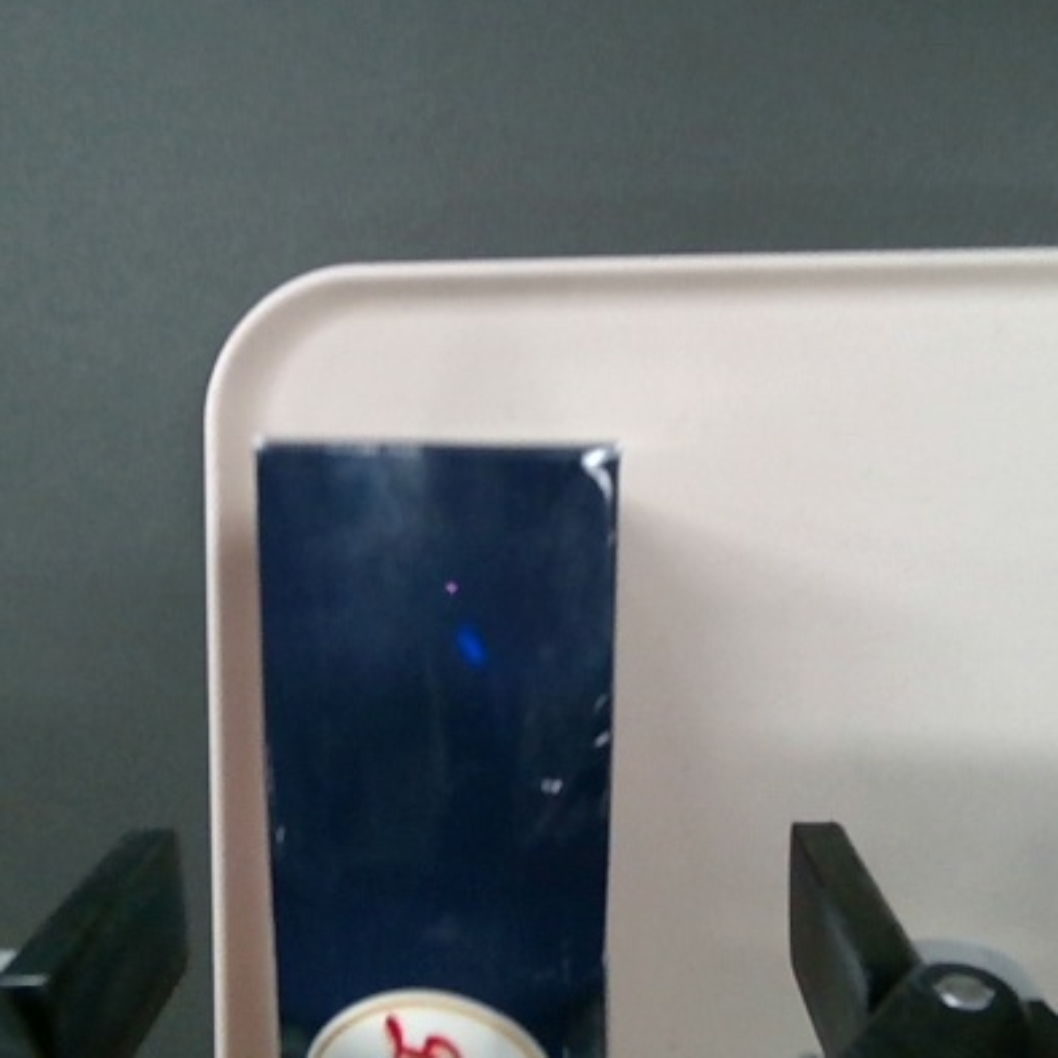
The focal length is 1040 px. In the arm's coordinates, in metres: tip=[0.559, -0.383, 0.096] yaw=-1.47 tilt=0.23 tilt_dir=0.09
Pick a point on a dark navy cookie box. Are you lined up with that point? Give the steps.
Dark navy cookie box: pixel (437, 745)
Going straight down, the gripper lands at: (481, 808)
Error right in the image ≈ -0.007 m
Error up in the image ≈ 0.011 m
Image right, in the arm's axes = (cos(yaw), sin(yaw)) = (cos(-1.47), sin(-1.47)) = (0.101, -0.995)
Image up, in the arm's axes = (-sin(yaw), cos(yaw)) = (0.995, 0.101)
Move = error right * image right + error up * image up = -0.007 * (0.101, -0.995) + 0.011 * (0.995, 0.101) = (0.010, 0.008) m
Target = tip + move = (0.559, -0.383) + (0.010, 0.008) = (0.569, -0.375) m
Length of the move = sqrt(0.010^2 + 0.008^2) = 0.013 m
Lined up (within 0.02 m)? 0.013 < 0.02, so yes
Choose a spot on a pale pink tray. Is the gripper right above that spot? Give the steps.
Pale pink tray: pixel (976, 587)
Going straight down, the gripper lands at: (481, 808)
Error right in the image ≈ 0.113 m
Error up in the image ≈ 0.033 m
Image right, in the arm's axes = (cos(yaw), sin(yaw)) = (cos(-1.47), sin(-1.47)) = (0.101, -0.995)
Image up, in the arm's axes = (-sin(yaw), cos(yaw)) = (0.995, 0.101)
Move = error right * image right + error up * image up = 0.113 * (0.101, -0.995) + 0.033 * (0.995, 0.101) = (0.044, -0.109) m
Target = tip + move = (0.559, -0.383) + (0.044, -0.109) = (0.603, -0.492) m
Length of the move = sqrt(0.044^2 + (-0.109)^2) = 0.118 m
Lined up (within 0.02 m)? 0.118 >= 0.02, so no
